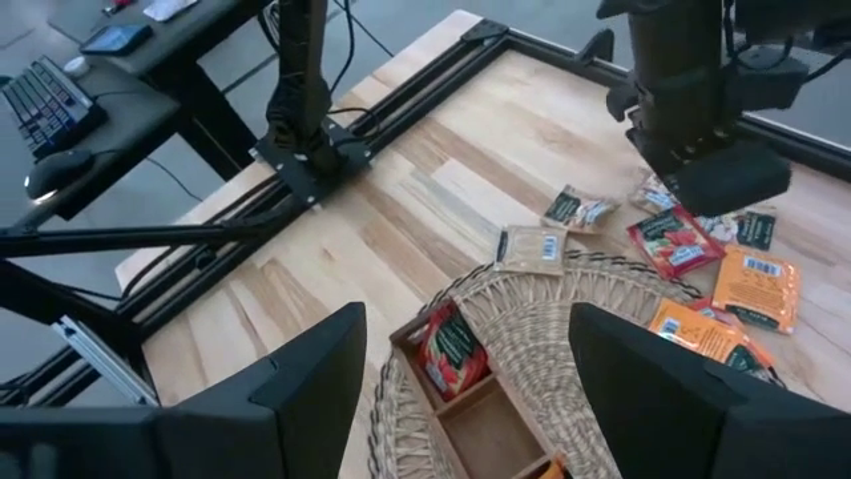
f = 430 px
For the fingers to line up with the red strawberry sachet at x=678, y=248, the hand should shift 0.251 m to the right.
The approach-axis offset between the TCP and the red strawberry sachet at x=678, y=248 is 0.321 m.
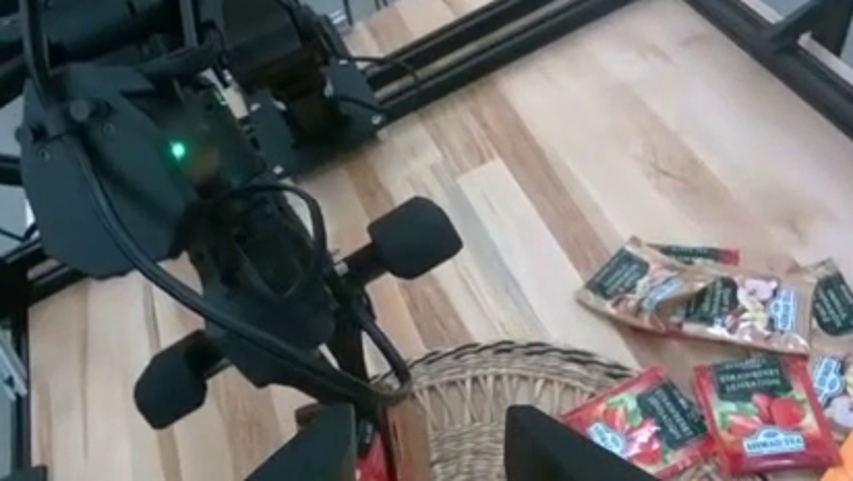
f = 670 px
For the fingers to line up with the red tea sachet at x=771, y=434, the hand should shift 0.236 m to the right.
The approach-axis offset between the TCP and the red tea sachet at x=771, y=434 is 0.261 m.
